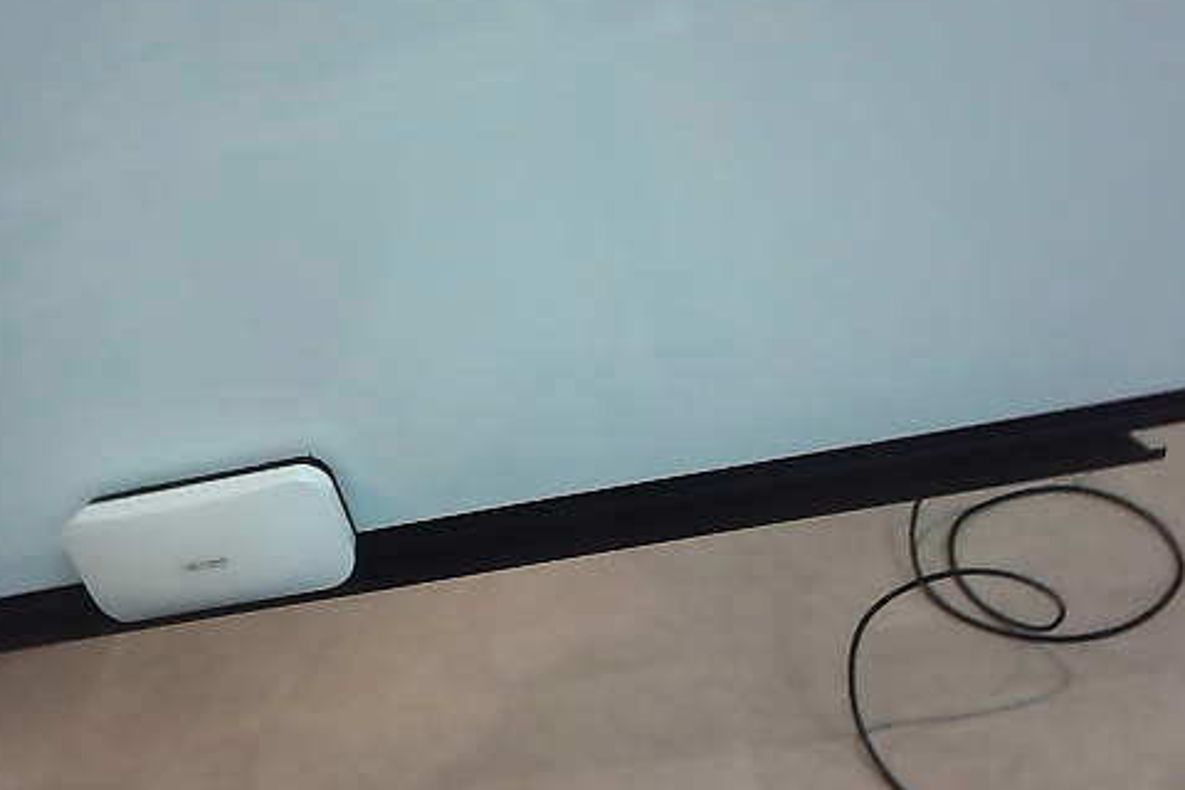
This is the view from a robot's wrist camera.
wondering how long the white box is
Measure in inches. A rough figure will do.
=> 5
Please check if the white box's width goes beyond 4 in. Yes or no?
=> No
